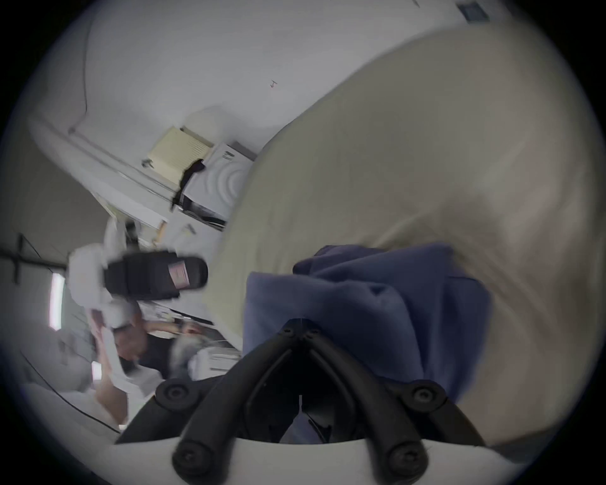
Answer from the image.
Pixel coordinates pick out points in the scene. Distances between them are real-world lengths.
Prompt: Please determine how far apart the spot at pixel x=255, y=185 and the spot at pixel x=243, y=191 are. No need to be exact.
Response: 10 inches.

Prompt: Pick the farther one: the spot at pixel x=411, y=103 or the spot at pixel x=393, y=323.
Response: The spot at pixel x=411, y=103.

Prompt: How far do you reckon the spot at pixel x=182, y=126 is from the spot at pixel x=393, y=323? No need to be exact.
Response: 76 inches.

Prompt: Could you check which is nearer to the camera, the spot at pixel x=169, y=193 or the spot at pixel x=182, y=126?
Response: The spot at pixel x=182, y=126.

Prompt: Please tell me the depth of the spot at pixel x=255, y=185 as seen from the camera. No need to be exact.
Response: 30 inches.

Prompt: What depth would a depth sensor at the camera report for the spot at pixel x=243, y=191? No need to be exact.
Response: 38 inches.

